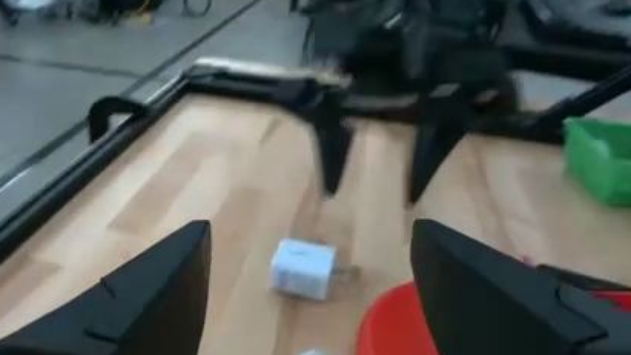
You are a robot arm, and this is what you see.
depth order the point at (x=332, y=352) vs the point at (x=52, y=16) - farther: the point at (x=52, y=16)
deeper object, the point at (x=240, y=28) vs the point at (x=284, y=225): the point at (x=240, y=28)
the point at (x=235, y=215) depth from viewpoint: 18.3 inches
lens-to-point at (x=240, y=186) distance: 20.0 inches
Distance (the point at (x=240, y=186), the point at (x=284, y=225)): 3.0 inches
the point at (x=617, y=260) distance from viewpoint: 18.5 inches
